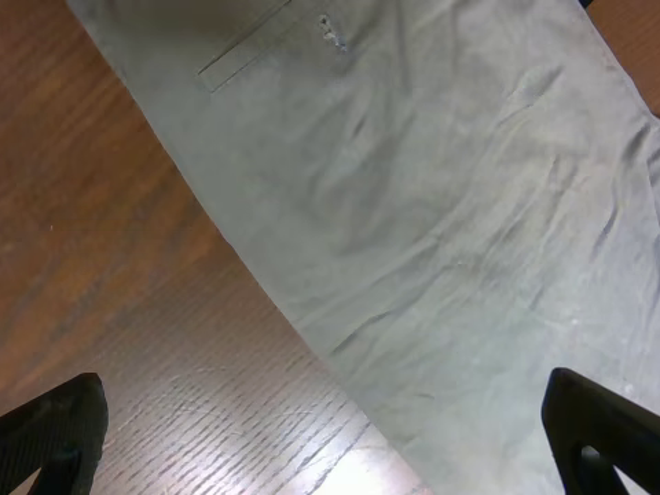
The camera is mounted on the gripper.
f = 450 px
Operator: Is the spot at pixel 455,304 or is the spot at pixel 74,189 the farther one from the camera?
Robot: spot at pixel 455,304
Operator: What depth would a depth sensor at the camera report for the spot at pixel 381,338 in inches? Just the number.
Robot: 10.9
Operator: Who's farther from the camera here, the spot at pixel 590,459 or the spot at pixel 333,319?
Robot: spot at pixel 333,319
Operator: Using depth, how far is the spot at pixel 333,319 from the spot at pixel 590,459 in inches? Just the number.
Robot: 7.7
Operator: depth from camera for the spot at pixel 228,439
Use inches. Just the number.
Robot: 10.6
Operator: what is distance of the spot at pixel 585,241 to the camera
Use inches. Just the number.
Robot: 11.9
